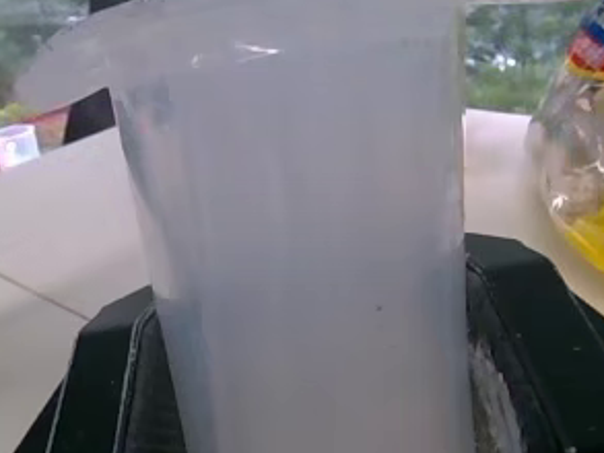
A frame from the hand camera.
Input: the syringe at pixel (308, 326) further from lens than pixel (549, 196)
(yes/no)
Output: no
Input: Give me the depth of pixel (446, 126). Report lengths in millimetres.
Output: It's roughly 78 mm from the lens.
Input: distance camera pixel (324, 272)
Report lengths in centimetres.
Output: Close to 7.4 cm.
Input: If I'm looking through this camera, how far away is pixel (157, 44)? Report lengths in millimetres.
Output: I'd estimate 71 mm.
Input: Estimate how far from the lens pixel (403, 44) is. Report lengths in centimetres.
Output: The depth is 7.2 cm.
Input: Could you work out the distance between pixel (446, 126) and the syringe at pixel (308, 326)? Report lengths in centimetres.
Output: roughly 2.3 cm
